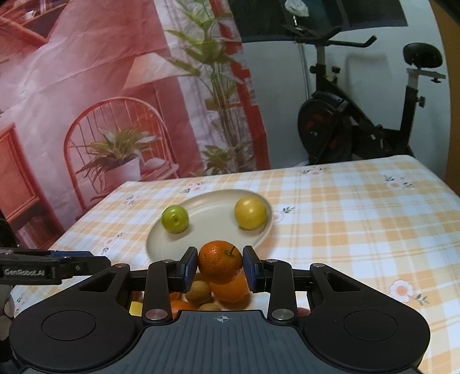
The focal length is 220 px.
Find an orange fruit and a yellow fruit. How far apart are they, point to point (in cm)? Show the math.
Orange fruit: at (219, 259), depth ≈ 13.4 cm
Yellow fruit: at (249, 208), depth ≈ 29.2 cm
Difference across the image ≈ 4.9 cm
Depth difference = 29.2 − 13.4 = 15.8 cm
Distance = √(difference across the image² + depth difference²) = √(4.9² + 15.8²) = 16.5 cm
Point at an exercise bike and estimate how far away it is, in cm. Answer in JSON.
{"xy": [334, 130], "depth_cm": 110.2}
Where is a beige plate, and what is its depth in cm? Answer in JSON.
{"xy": [210, 211], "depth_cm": 38.1}
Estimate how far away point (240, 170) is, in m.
1.03
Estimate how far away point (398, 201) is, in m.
0.26
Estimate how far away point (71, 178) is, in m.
0.63
